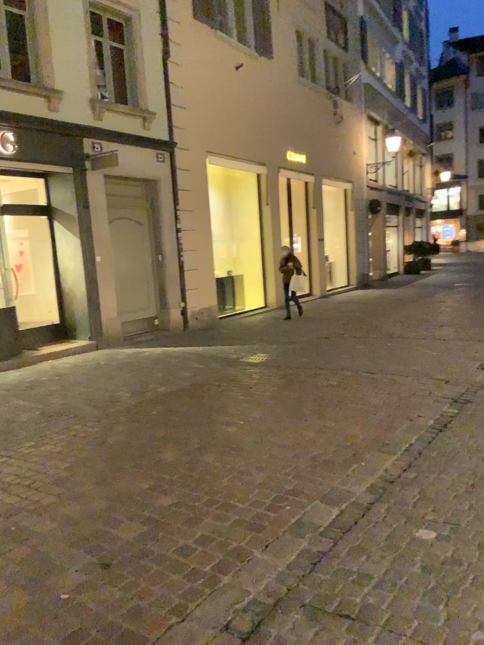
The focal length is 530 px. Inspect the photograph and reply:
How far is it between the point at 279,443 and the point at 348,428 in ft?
2.00

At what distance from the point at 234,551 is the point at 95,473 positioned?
1358mm

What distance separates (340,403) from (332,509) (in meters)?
2.03

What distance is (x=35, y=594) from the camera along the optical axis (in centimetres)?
222

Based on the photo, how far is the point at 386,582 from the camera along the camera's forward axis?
217cm

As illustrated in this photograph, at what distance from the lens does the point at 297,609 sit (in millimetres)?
2047

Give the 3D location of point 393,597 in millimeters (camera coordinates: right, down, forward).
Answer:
(591, 1093, 2070)

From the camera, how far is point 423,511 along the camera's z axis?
2.75 metres

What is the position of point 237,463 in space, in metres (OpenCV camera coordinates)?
(-0.03, 0.98, 3.52)

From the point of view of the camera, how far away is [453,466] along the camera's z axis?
3.32 m

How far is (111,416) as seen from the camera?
15.6ft

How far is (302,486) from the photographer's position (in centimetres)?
313

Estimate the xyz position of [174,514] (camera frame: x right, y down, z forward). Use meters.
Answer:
(-0.36, 1.06, 2.86)

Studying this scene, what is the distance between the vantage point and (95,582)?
7.50 feet

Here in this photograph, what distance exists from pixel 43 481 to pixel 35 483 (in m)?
0.05

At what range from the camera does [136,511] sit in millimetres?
2912
